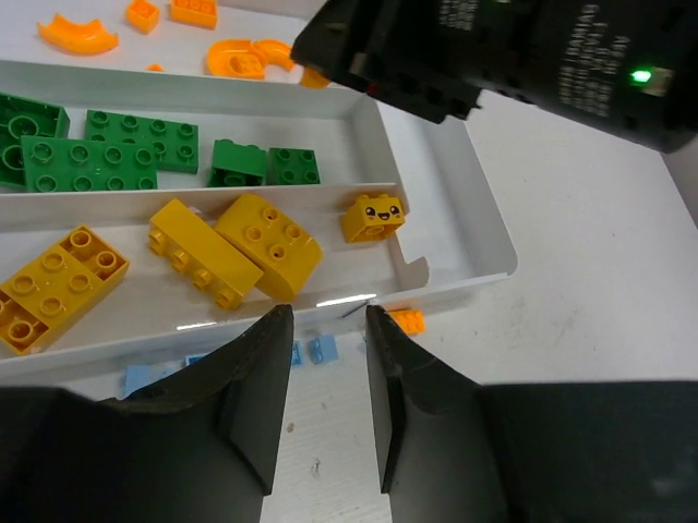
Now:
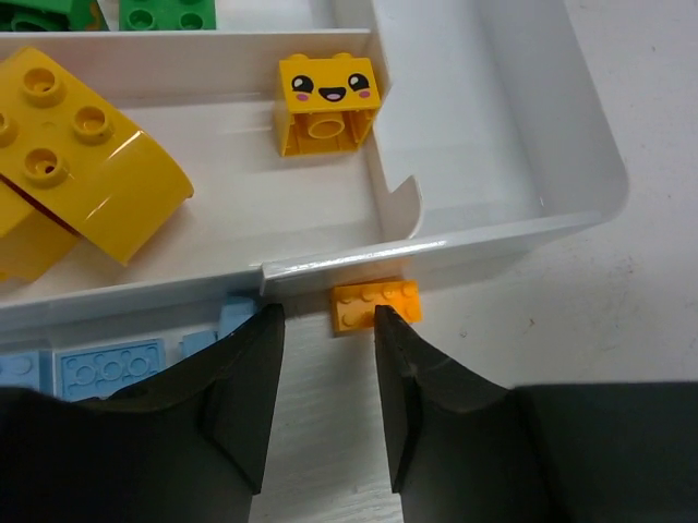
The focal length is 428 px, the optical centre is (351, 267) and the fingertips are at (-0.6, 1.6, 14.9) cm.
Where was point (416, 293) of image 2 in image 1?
[421, 316]
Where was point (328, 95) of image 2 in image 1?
[382, 216]
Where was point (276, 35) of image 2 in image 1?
[354, 186]
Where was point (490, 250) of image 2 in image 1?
[457, 293]
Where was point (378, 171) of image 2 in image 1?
[398, 252]
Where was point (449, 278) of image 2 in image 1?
[434, 309]
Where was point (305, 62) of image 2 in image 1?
[370, 200]
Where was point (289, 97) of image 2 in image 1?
[365, 218]
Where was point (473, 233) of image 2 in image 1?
[446, 285]
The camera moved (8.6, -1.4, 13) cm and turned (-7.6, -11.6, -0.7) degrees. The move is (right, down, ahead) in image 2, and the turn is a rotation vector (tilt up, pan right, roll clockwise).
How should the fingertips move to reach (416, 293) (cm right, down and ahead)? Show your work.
Match in image 1: (421, 316)
Lens distortion: small
Corrected for the turn = (421, 316) rotated by (7.6, 11.6, 0.7) degrees = (513, 261)
Shift in x = 513 - 416 = 97 px
Pixels from centre = 513 - 351 = 162 px
Depth = (focal length * move right - pixels from centre * move ahead) / shift = (428 * 8.6 - 162 * 13) / 97 = (3680.8 - 2106) / 97 = 1574.8 / 97 = 16.2 cm
Right of the camera = (x - centre x) * depth / focal length = (416 - 351) * 16.2 / 428 = 2.5 cm
Down from the camera = (y - centre y) * depth / focal length = (293 - 267) * 16.2 / 428 = 1.0 cm
Offset = (right, down, depth) - fingertips = (2.5, 1.0, 16.2) - (-0.6, 1.6, 14.9) = (3.1, -0.6, 1.3) cm
Would closing now pinch that exact spot? maybe
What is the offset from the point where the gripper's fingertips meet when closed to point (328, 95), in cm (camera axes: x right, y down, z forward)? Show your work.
Match in image 1: (382, 216)
Lens distortion: small
Corrected for the turn = (382, 216) rotated by (7.6, 11.6, 0.7) degrees = (475, 155)
Shift in x = 475 - 328 = 147 px
Pixels from centre = 475 - 351 = 124 px
Depth = (focal length * move right - pixels from centre * move ahead) / shift = (428 * 8.6 - 124 * 13) / 147 = (3680.8 - 1612) / 147 = 2068.8 / 147 = 14.1 cm
Right of the camera = (x - centre x) * depth / focal length = (328 - 351) * 14.1 / 428 = -0.8 cm
Down from the camera = (y - centre y) * depth / focal length = (95 - 267) * 14.1 / 428 = -5.7 cm
Offset = (right, down, depth) - fingertips = (-0.8, -5.7, 14.1) - (-0.6, 1.6, 14.9) = (-0.2, -7.3, -0.8) cm
Would closing now pinch that exact spot? no
